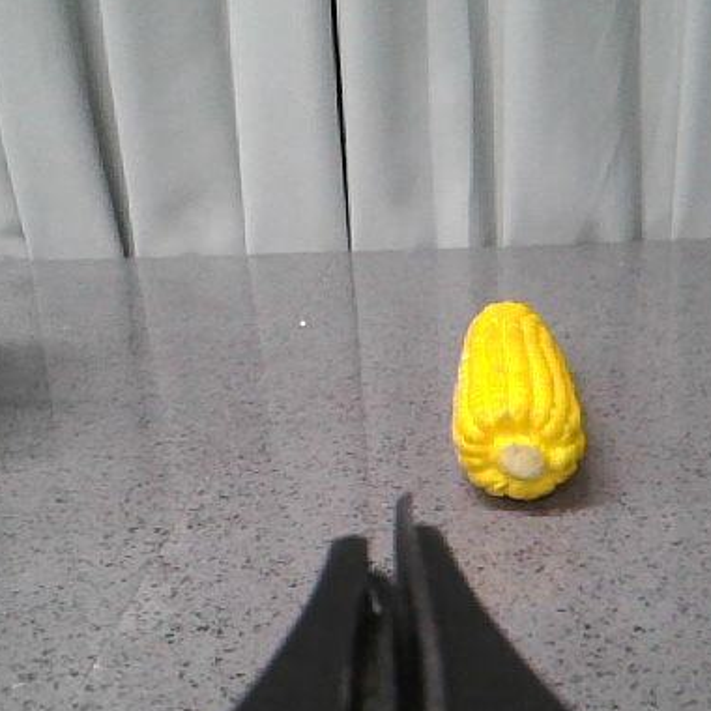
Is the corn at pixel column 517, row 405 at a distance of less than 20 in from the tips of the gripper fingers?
yes
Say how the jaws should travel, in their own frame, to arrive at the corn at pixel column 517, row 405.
2.0 in to the right, then 2.7 in down, then 8.6 in forward
